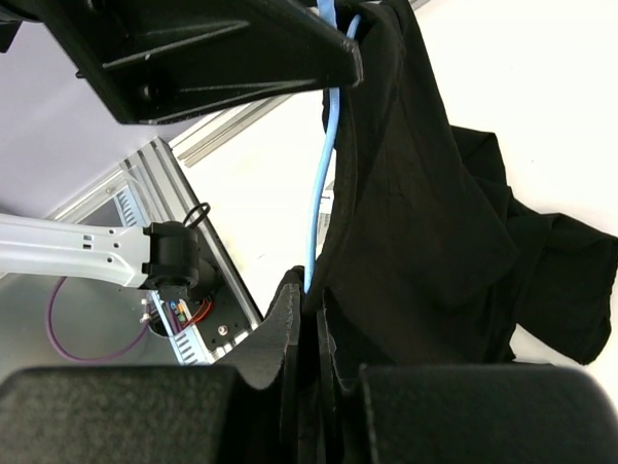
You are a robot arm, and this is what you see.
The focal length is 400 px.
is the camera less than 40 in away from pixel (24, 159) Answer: yes
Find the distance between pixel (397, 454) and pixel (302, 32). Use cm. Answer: 11.6 cm
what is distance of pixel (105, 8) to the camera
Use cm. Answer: 12.6 cm
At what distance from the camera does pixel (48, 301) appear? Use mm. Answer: 683 mm
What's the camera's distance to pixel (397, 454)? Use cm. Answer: 2.9 cm
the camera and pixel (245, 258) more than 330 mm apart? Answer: yes
